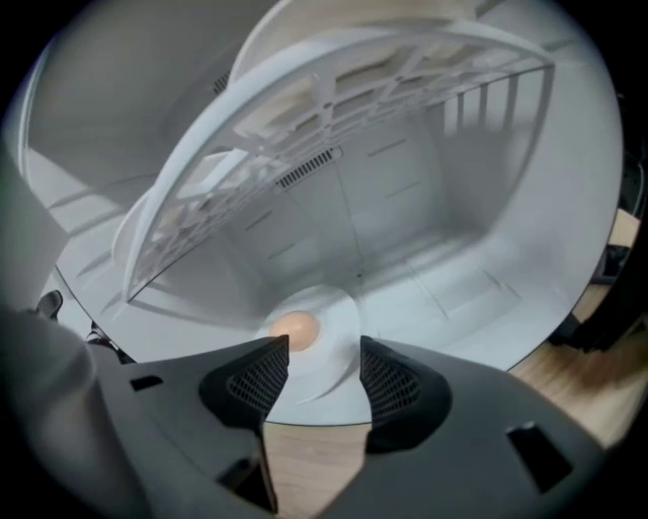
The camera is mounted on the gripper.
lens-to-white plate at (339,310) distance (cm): 18.3
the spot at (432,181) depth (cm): 17.2
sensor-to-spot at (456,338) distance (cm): 9.3
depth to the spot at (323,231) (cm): 22.5
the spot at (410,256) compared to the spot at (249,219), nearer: spot at (410,256)
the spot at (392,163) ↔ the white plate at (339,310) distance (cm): 20.2
